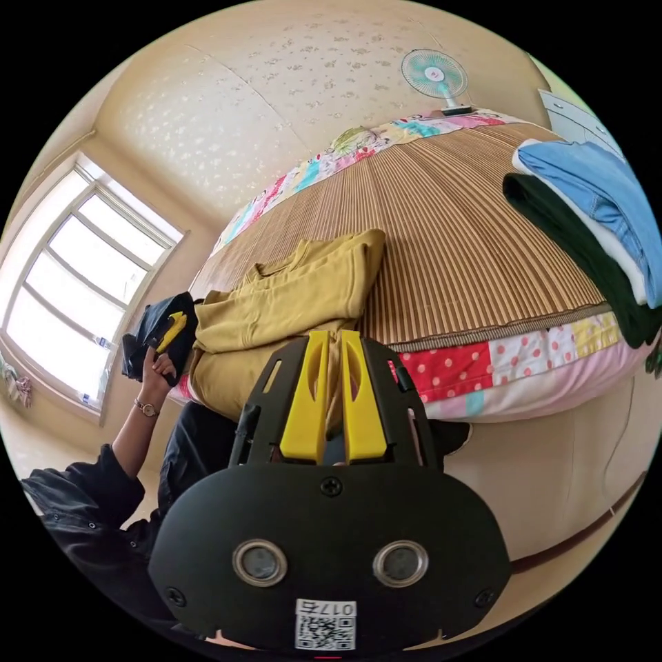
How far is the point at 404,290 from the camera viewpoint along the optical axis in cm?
23.9

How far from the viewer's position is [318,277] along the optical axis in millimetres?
294

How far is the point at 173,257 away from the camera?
1445 mm

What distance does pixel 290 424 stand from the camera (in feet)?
0.219

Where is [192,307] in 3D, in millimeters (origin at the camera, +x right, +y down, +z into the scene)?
(-518, -112, 607)

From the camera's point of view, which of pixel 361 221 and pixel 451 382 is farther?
pixel 361 221

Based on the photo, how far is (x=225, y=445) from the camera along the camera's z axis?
1.569 feet

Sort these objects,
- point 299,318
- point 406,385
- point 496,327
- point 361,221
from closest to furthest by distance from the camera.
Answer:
1. point 406,385
2. point 496,327
3. point 299,318
4. point 361,221

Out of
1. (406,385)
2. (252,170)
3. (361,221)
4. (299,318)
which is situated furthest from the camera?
(252,170)

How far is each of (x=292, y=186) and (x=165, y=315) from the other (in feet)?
3.271

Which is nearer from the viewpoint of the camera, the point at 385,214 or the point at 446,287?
the point at 446,287

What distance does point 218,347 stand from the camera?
1.295ft

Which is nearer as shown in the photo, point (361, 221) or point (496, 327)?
point (496, 327)

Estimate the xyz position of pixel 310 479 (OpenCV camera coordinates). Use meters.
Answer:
(-0.005, 0.040, 0.045)

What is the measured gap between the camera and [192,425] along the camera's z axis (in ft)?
1.600

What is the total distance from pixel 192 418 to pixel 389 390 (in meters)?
0.694

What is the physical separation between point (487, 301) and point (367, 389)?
19.9 centimetres

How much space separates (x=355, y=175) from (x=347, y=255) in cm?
53.9

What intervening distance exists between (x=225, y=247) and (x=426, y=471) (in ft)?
4.555

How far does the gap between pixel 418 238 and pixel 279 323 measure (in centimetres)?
26.6

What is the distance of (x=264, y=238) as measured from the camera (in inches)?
26.58

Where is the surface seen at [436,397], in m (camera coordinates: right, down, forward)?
(0.115, 0.065, 0.182)

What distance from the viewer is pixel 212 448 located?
45.3cm
